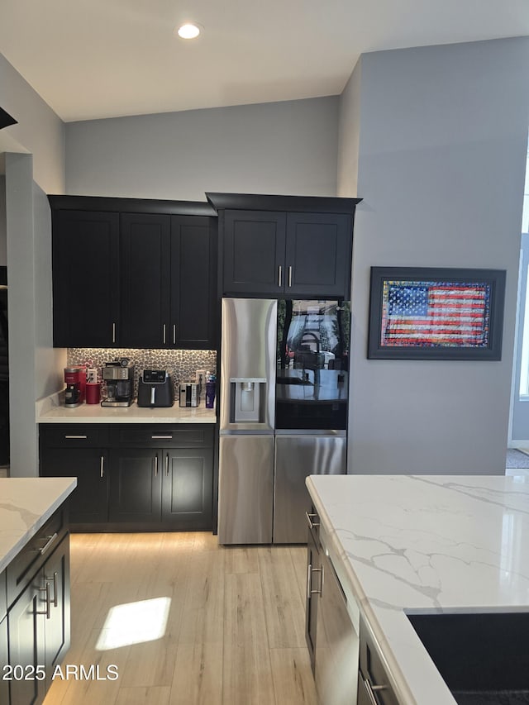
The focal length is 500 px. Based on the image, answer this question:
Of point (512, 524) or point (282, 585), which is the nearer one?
point (512, 524)

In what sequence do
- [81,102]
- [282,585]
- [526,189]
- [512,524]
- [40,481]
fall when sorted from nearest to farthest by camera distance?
[512,524] → [40,481] → [282,585] → [81,102] → [526,189]

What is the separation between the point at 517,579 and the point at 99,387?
11.0 ft

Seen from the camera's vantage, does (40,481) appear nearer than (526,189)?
Yes

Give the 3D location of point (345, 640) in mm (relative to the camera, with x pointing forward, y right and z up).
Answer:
(1495, 241, -860)

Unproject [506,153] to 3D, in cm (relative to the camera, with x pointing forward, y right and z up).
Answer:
(353, 171, 141)

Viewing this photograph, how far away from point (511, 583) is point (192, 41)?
3.17 metres

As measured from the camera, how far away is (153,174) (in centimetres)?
411

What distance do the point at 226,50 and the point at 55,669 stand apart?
3.43m

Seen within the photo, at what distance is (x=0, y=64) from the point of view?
9.31 feet

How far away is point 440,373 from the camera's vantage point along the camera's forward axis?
142 inches

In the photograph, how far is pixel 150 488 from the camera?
3.67 m

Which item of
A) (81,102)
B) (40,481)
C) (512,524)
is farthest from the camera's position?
(81,102)

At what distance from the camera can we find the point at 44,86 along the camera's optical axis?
3326 millimetres

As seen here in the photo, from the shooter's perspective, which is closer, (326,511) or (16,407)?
(326,511)

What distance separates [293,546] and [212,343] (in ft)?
5.30

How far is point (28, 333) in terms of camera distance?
3438 millimetres

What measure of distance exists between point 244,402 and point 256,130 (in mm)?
2290

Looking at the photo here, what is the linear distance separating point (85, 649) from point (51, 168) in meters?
3.20

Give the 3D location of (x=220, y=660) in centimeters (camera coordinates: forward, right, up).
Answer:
(236, -21, -145)

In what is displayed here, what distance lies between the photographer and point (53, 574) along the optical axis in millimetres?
1935

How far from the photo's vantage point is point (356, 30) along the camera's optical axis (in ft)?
10.1

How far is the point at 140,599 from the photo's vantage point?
2838 millimetres
